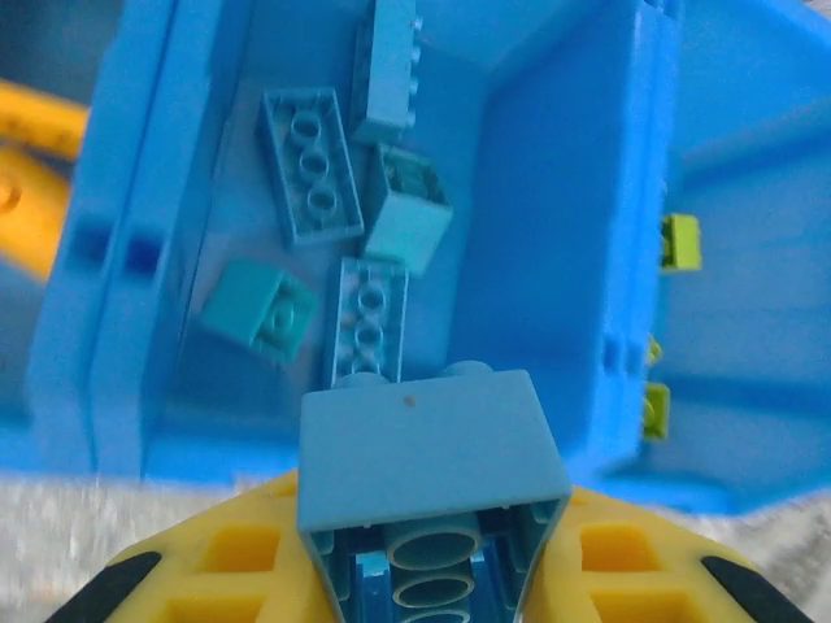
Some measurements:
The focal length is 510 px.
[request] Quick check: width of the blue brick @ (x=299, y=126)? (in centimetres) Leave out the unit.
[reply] 3.5
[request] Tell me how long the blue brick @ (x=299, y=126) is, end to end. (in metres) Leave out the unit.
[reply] 0.066
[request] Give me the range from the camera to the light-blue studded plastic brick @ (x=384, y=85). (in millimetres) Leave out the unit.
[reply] 225
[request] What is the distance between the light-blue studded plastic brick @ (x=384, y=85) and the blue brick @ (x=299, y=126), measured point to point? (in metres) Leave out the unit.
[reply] 0.042
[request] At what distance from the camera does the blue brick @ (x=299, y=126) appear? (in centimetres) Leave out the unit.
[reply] 22.2
